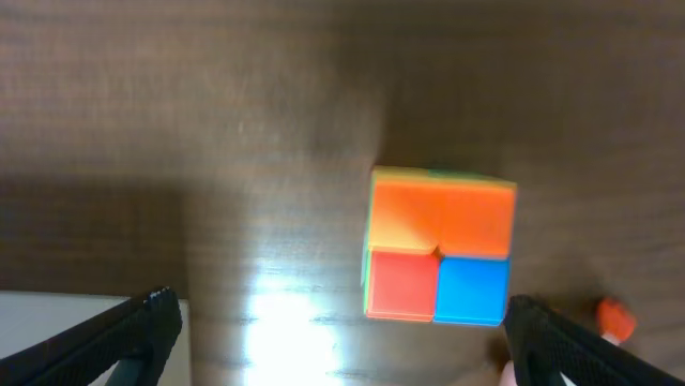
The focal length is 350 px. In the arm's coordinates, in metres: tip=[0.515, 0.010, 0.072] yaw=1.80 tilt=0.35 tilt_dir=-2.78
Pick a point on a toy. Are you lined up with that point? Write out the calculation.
Toy: at (441, 213)
Where the gripper would land: (347, 247)
Error right in the image ≈ 0.035 m
Error up in the image ≈ 0.025 m
Image right, in the arm's axes = (cos(yaw), sin(yaw)) = (cos(1.80), sin(1.80)) = (-0.227, 0.974)
Image up, in the arm's axes = (-sin(yaw), cos(yaw)) = (-0.974, -0.227)
Move = error right × image right + error up × image up = 0.035 × (-0.227, 0.974) + 0.025 × (-0.974, -0.227) = (-0.032, 0.028) m
Target = tip + move = (0.515, 0.010) + (-0.032, 0.028) = (0.483, 0.038) m
Length of the move = √((-0.032)² + 0.028²) = 0.043 m
Lined up (within 0.02 m)? 0.043 ≥ 0.02, so no
